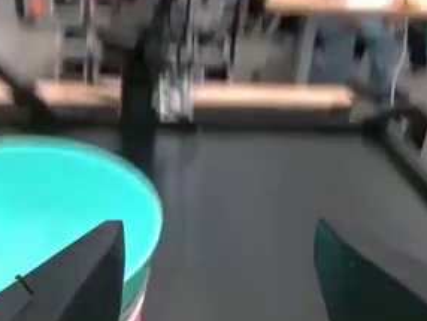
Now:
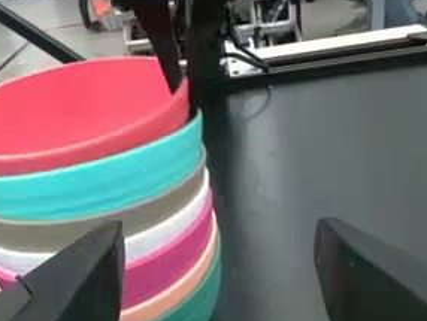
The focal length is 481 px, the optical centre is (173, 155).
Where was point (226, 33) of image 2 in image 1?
[161, 70]
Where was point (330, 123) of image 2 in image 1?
[252, 182]
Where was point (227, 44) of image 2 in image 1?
[162, 82]
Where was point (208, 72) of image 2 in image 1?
[139, 109]
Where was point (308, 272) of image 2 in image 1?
out of view
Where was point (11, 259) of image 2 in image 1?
out of view
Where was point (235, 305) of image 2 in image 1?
out of view
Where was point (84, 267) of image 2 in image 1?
on the gripper
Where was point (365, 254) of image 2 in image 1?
on the gripper
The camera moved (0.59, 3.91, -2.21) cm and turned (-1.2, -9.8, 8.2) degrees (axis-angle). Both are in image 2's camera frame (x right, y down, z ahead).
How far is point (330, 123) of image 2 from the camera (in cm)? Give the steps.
Match in image 1: (252, 182)
Lens distortion: small
Without the rotation = (252, 182) rotated by (1.2, 9.8, -8.2) degrees = (342, 155)
Disparity in y = 155 − 123 = 32 px
Pixels from centre = 155 − 155 = 0 px
Depth = (focal length × move down − pixels from centre × move ahead) / disparity = (481 × 3.91 − 0 × (-2.21)) / 32 = (1880.71 − 0) / 32 = 1880.71 / 32 = 58.8 cm
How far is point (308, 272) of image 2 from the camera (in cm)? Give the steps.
Match in image 1: out of view, so can't triangulate
Depth ≈ 38.5 cm
